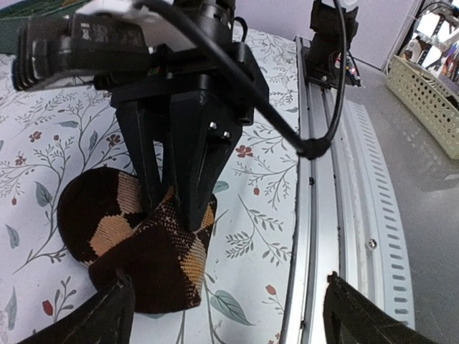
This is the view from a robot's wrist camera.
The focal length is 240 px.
**Question:** The fabric at (59, 134): left or right of the hand?
(a) left
(b) right
**Answer:** a

**Question:** Give the along-axis distance from the fingertip plane to the fabric at (59, 134).
(a) 32.0 centimeters
(b) 14.7 centimeters
**Answer:** b

**Question:** Give the vertical distance between the gripper's pointing direction and the fabric at (59, 134) in the hand-mounted camera view.
(a) down by 2.7 centimeters
(b) up by 2.7 centimeters
**Answer:** b

